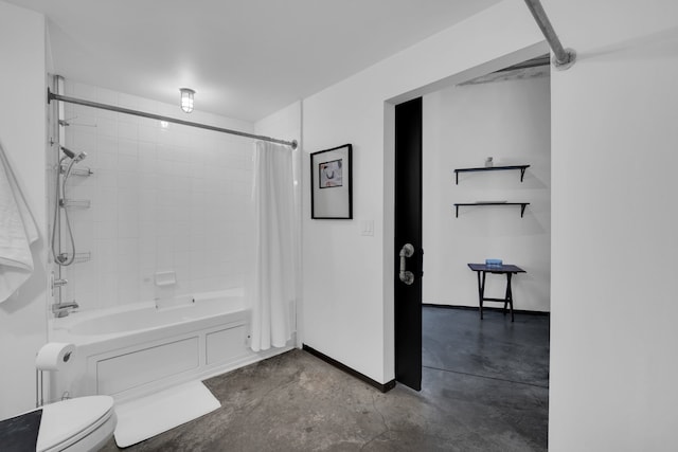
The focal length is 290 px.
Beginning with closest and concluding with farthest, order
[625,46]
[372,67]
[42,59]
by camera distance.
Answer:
[625,46]
[42,59]
[372,67]

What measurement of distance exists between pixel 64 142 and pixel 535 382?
429 cm

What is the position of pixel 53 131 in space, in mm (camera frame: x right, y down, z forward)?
(-2126, -702, 2146)

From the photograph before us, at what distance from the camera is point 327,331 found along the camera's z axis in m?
2.60

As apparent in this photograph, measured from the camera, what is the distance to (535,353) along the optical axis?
2.75 meters

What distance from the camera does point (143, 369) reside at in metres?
2.13

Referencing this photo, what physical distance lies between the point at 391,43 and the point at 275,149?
1.31m

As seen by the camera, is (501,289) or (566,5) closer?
(566,5)

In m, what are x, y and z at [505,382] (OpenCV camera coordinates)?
(1.31, 1.23, 2.26)

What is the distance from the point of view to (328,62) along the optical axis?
2.17 m

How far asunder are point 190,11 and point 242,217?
224 cm

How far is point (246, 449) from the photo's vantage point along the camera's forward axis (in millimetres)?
1630

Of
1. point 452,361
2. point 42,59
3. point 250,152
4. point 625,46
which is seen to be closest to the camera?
point 625,46

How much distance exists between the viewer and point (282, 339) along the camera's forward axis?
267 centimetres

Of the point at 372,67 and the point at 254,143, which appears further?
the point at 254,143

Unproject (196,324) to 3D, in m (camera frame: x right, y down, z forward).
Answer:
(-1.17, 0.81, 2.36)

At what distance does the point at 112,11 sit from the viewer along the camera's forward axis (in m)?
1.61

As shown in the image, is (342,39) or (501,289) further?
(501,289)

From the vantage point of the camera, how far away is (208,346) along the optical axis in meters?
2.43

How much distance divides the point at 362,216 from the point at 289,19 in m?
1.36

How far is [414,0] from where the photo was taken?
5.01 ft

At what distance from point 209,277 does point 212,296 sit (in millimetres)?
243

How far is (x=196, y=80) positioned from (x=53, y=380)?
2.32m
